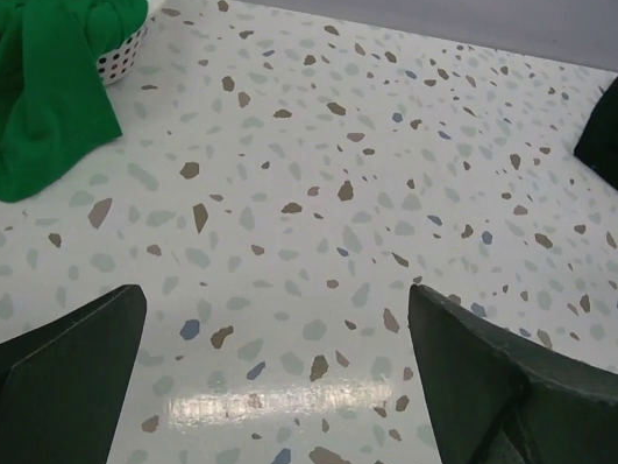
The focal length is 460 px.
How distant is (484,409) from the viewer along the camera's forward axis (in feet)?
0.298

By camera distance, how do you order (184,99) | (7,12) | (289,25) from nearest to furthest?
(7,12), (184,99), (289,25)

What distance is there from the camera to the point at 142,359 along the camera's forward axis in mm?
294

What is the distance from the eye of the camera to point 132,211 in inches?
13.40

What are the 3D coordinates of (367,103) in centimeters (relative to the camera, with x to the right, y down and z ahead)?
(6.2, -13.8, 48.4)

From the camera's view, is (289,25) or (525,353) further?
(289,25)

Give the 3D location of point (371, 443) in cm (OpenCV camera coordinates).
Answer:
(4.3, 14.5, 31.4)

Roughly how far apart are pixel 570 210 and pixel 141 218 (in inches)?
17.61

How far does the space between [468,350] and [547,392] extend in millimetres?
30

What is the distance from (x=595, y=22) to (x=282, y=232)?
604mm

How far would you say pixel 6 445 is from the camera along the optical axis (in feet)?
0.252

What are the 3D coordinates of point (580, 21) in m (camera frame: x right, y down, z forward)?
(0.391, -0.303, 0.648)

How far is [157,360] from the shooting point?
0.297m

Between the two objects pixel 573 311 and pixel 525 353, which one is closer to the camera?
pixel 525 353

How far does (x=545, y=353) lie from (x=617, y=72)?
31.28 inches

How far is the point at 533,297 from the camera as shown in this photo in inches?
16.72

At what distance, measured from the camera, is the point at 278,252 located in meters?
0.363

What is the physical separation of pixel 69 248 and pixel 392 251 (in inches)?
10.08

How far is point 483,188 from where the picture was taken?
0.476 metres

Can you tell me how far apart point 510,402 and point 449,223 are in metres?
0.372

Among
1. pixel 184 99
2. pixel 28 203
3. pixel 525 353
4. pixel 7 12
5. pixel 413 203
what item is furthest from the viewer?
pixel 413 203

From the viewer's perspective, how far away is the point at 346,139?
448 millimetres

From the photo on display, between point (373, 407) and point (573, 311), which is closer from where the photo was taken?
point (373, 407)
